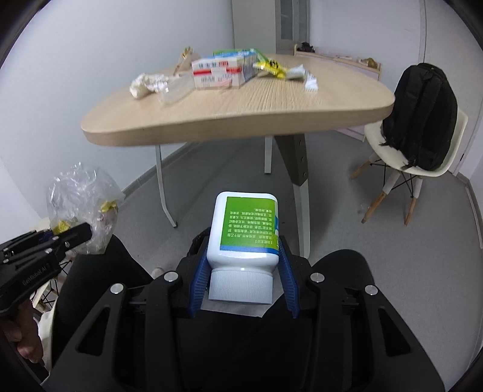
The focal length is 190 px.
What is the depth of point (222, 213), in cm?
10.3
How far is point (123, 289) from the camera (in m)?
0.060
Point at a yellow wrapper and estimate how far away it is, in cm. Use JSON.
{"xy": [272, 68], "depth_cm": 23.1}
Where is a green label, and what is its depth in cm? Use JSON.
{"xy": [246, 229], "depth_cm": 9.8}
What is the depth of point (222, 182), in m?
1.165
